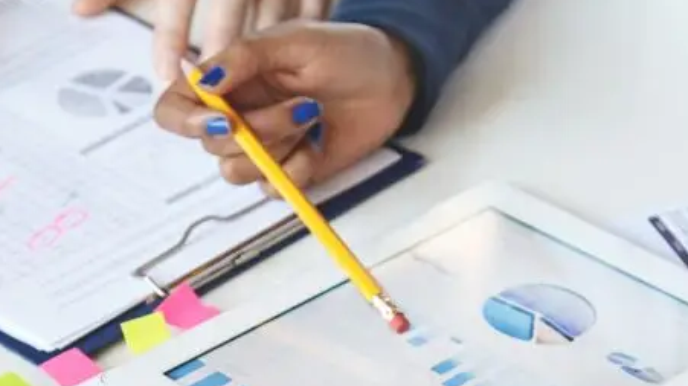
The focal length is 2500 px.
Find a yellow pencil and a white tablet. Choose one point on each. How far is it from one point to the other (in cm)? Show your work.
Yellow pencil: at (304, 208), depth ≈ 114.9 cm
White tablet: at (462, 373), depth ≈ 105.8 cm
Difference in the image plane ≈ 10.3 cm
Depth difference = 114.9 - 105.8 = 9.1 cm
Straight-line distance = sqrt(difference in the image plane^2 + depth difference^2) = sqrt(10.3^2 + 9.1^2) = 13.7 cm
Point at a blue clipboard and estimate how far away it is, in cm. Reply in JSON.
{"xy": [110, 328], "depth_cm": 110.6}
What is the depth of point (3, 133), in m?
1.24
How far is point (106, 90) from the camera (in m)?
1.27
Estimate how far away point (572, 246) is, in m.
1.14
